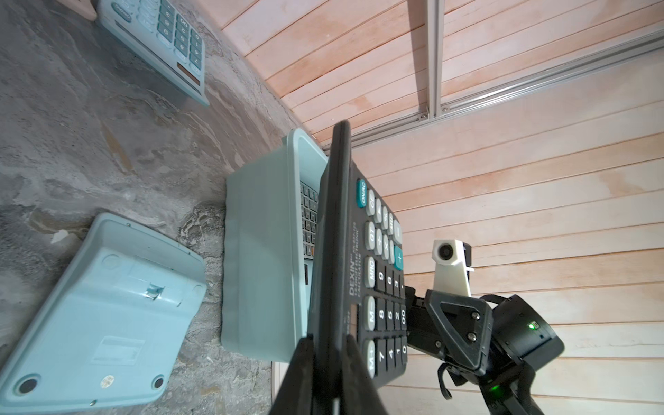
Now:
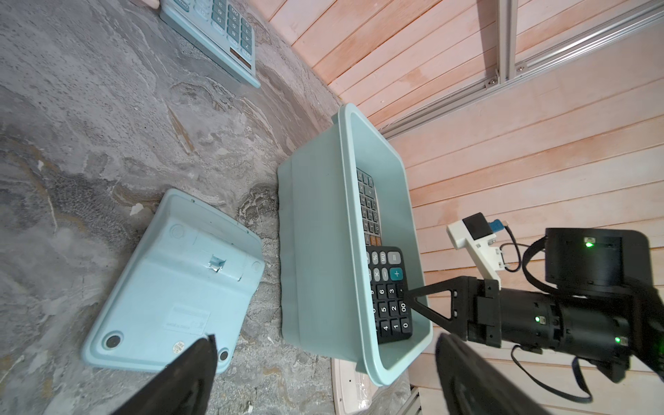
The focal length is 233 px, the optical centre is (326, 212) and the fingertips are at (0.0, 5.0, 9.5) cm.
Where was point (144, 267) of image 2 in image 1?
[69, 302]
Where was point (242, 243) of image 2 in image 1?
[183, 267]
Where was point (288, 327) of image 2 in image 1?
[228, 335]
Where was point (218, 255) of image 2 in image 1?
[156, 282]
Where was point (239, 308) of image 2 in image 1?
[176, 334]
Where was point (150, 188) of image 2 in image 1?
[78, 212]
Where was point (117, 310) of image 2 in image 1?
[33, 352]
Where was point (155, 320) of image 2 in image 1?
[80, 357]
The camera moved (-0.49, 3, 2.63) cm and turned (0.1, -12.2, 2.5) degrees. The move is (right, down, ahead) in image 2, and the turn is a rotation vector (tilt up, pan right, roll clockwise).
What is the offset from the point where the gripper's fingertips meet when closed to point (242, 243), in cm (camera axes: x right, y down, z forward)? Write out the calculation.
Same point in image 1: (183, 267)
Lens distortion: small, but non-square pixels can throw off triangulation
Depth ≈ 25.1 cm
Right of the camera = (x - centre x) * depth / focal length = (242 - 326) * 25.1 / 233 = -9.0 cm
Down from the camera = (y - centre y) * depth / focal length = (243 - 212) * 25.1 / 233 = 3.3 cm
From the fingertips = (right, down, depth) - fingertips = (-9.0, 3.3, 25.1) - (0.0, 5.0, 9.5) = (-9.0, -1.7, 15.6) cm
Would the fingertips close on that exact spot? no
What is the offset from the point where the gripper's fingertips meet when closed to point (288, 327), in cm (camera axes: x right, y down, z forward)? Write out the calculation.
Same point in image 1: (228, 335)
Lens distortion: small, but non-square pixels can throw off triangulation
Depth ≈ 28.5 cm
Right of the camera ≈ -4.6 cm
Down from the camera ≈ 13.2 cm
From the fingertips = (right, down, depth) - fingertips = (-4.6, 13.2, 28.5) - (0.0, 5.0, 9.5) = (-4.6, 8.2, 19.0) cm
Would the fingertips close on that exact spot? no
